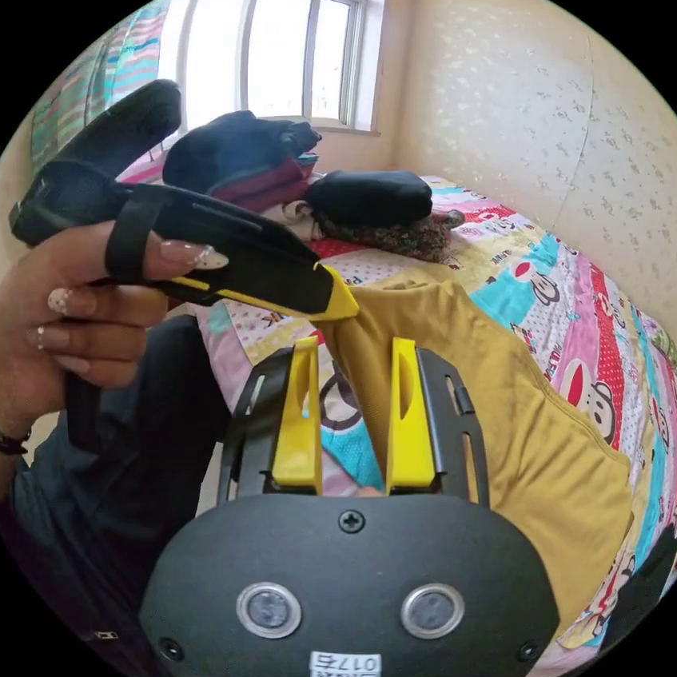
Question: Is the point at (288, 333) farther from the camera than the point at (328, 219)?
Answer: nope

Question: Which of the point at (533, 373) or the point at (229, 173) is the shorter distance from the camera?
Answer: Looking at the point at (533, 373) and the point at (229, 173), the camera sits closer to the point at (533, 373).

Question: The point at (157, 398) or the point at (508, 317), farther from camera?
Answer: Of the point at (157, 398) and the point at (508, 317), the one with the larger depth is the point at (508, 317).

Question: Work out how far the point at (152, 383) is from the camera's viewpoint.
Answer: The point at (152, 383) lies at roughly 20.9cm from the camera.

